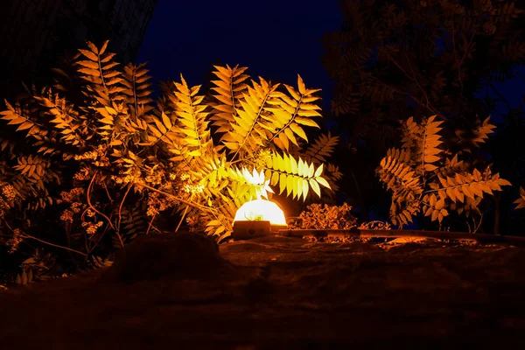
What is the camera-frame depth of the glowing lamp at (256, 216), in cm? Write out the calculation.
Edge pixels: (232, 227), (285, 215)
True span across the line of sight ≈ 35.9 cm
Span in pixels = √((285 - 232)² + (227 - 215)²) = 54 px
Focal length ≈ 460 px
Distance from the camera = focal length × true span / span in pixels = 460 × 35.9 / 54 = 305.8 cm
